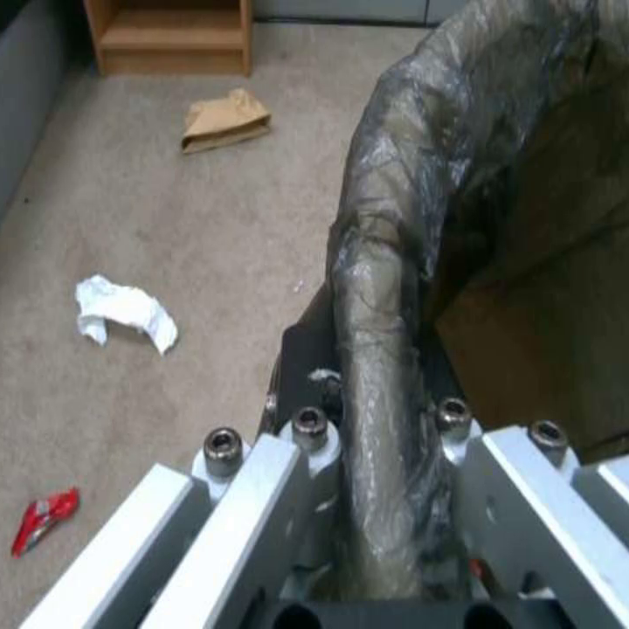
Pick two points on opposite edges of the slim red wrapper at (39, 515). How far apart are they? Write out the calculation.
Physical size ≈ 3.4 cm
Endpoints: (30, 504), (49, 528)
Apparent size = √((49 - 30)² + (528 - 504)²) = 31 px
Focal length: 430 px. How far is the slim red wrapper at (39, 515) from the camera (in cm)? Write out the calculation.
Depth = focal length × physical size / apparent size = 430 × 3.4 / 31 = 47.2 cm
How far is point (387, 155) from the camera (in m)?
0.123
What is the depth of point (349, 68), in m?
1.161
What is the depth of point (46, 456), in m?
0.540
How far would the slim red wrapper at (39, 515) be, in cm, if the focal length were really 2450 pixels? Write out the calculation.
Depth = focal length × physical size / apparent size = 2450 × 3.4 / 31 = 268.7 cm
